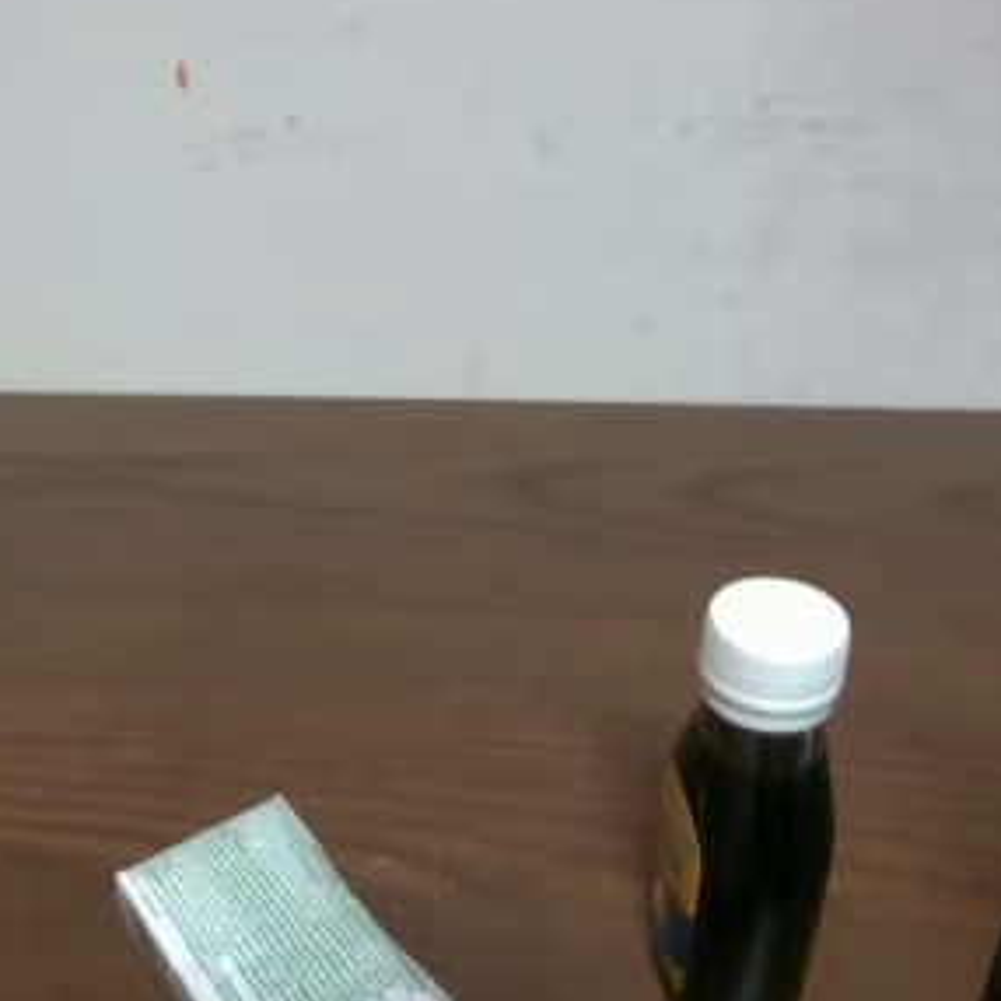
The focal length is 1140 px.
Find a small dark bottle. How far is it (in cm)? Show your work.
Position in the image: (743, 834)
Edges: (662, 799), (832, 817)
Span in the image = √((832 − 662)² + (817 − 799)²) = 171 px
Real span ≈ 3.7 cm
Depth = focal length × real span ÷ span in the image = 1140 × 3.7 ÷ 171 = 24.7 cm
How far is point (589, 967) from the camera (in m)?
0.296
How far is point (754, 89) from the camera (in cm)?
51.0
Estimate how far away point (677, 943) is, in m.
0.273
